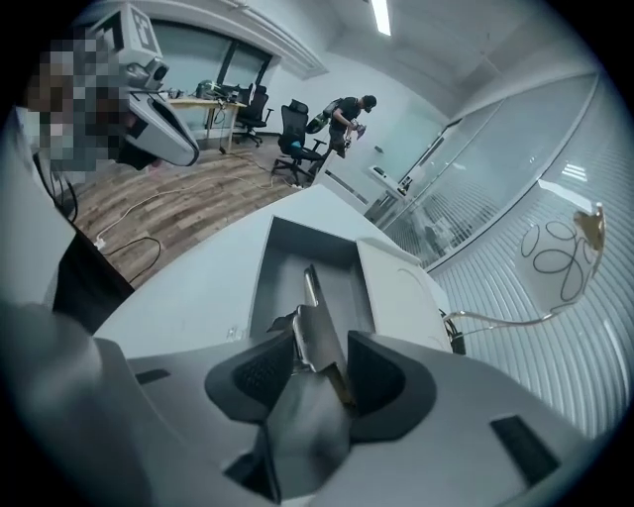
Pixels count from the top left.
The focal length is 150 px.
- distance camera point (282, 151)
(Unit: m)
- Around 1.931 metres.
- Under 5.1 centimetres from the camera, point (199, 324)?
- No.
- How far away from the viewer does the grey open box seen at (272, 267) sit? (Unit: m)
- It's about 0.179 metres away.
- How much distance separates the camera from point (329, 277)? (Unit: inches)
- Roughly 8.3 inches from the viewpoint.
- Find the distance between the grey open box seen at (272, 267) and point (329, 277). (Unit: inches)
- It comes to 3.1 inches.
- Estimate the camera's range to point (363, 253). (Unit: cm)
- Looks like 17.2 centimetres.
